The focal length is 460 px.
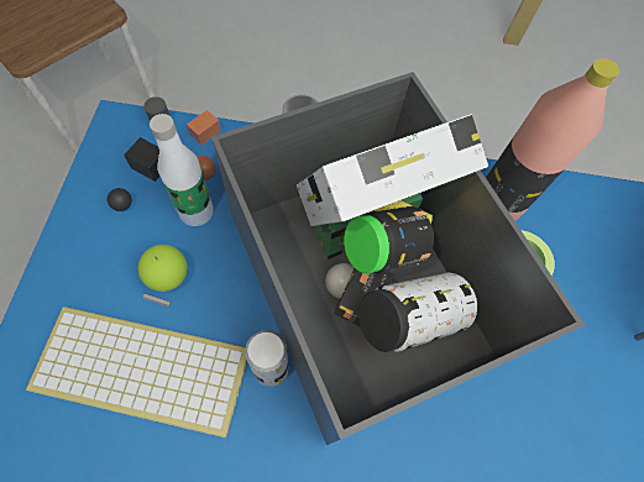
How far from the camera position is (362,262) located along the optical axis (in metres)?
0.591

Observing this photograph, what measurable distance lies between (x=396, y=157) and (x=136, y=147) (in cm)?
50.2

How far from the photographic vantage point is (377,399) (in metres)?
0.684

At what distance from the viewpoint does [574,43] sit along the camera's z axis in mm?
2329

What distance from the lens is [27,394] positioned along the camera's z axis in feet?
2.168

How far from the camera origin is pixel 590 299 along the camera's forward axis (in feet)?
2.542

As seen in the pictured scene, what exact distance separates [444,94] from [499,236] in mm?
1712

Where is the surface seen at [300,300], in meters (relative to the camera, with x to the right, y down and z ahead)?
(-0.034, 0.097, 0.743)

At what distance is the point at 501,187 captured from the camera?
2.479 feet

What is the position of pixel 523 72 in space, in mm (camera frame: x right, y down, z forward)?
(938, -785, 2233)

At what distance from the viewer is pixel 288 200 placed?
2.695 feet

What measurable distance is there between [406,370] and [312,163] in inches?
13.97

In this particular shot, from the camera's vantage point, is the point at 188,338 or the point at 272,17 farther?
the point at 272,17

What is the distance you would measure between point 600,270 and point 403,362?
380 millimetres

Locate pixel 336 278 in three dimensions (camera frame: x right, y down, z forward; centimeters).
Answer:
(2.2, 5.8, 70.6)

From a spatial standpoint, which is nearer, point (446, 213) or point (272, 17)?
point (446, 213)

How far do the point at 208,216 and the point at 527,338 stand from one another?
525 mm

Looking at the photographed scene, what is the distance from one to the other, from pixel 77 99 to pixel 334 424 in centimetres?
207.7

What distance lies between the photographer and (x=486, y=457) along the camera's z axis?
0.661m

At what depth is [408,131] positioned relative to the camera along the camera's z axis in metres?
0.732
